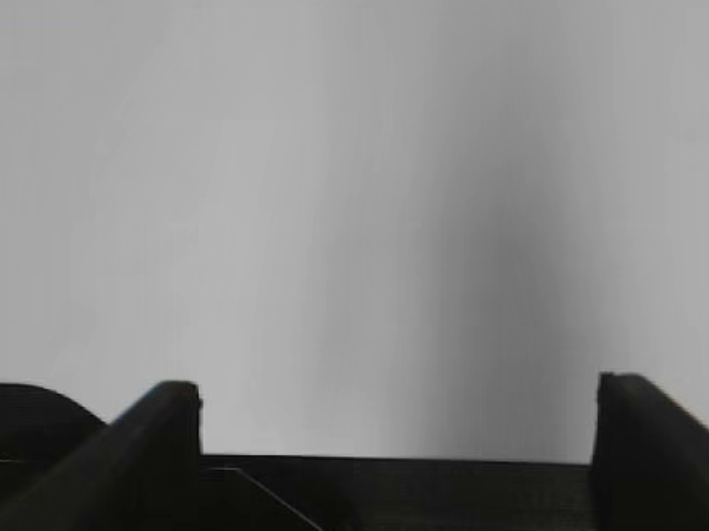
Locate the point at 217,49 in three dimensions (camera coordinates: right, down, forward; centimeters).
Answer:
(-5.4, -8.6, 32.0)

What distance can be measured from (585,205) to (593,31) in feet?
0.232

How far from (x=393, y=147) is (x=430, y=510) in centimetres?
46.1

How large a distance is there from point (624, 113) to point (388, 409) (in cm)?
14.9

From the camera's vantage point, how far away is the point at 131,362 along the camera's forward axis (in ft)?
1.010

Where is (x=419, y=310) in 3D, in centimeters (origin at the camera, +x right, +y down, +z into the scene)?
(2.5, 1.7, 30.4)

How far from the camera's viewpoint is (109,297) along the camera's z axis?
0.311 m

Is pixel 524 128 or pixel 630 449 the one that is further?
pixel 524 128

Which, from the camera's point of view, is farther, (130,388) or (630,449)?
(130,388)

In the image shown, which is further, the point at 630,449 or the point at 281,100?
the point at 281,100

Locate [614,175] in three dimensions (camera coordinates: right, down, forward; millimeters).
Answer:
(102, -36, 306)

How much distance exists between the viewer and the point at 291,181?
313mm

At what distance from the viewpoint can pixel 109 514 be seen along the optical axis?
8.8cm

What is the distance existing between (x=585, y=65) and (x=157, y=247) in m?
0.183

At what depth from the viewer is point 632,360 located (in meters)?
0.298

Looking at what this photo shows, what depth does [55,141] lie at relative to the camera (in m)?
0.319

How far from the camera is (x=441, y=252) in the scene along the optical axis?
1.006 ft

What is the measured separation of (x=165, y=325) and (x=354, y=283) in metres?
0.074

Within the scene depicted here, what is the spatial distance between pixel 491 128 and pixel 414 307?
0.254 ft

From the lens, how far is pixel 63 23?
0.324m

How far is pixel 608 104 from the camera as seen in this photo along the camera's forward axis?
1.016 feet
